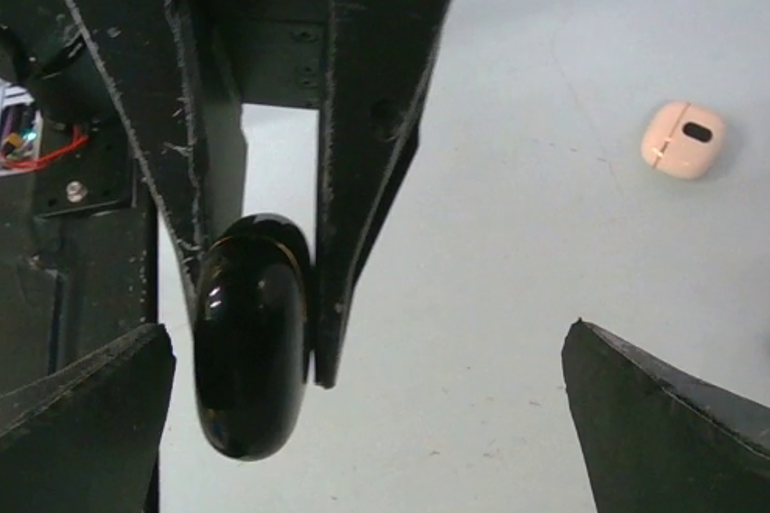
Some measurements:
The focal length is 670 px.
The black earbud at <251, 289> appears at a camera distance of 0.14 m.
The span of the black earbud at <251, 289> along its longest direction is 0.05 m.
